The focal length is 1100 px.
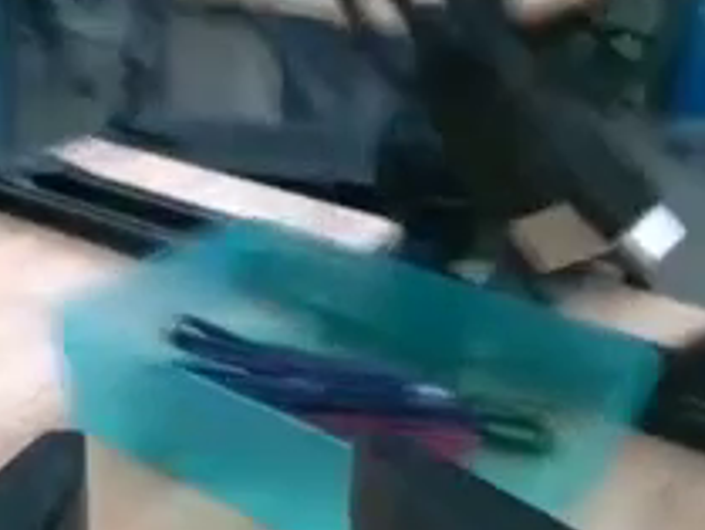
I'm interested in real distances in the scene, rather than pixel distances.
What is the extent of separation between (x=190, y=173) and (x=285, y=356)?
0.397 metres

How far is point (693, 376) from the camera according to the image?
0.614m

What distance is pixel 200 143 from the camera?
5.023ft

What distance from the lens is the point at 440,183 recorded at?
0.646m

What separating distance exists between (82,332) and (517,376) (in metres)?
0.247

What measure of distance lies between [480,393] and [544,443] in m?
0.051

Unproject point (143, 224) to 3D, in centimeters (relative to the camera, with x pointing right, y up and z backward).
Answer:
(-15.8, 3.1, -81.1)

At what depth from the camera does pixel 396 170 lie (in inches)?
25.58

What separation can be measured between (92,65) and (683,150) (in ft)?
6.915

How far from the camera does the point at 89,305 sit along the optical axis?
22.04 inches

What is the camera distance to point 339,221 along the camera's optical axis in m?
0.880

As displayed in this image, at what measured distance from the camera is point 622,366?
606mm

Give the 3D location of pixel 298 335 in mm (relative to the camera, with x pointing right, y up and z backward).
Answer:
(-36, -44, -689)

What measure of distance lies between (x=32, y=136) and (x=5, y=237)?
2.862 meters

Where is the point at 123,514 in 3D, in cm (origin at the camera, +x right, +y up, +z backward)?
(-10.9, -11.9, -50.8)

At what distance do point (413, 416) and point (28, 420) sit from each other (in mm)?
202

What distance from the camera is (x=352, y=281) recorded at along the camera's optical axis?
67.1 cm

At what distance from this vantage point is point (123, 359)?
52.4 cm
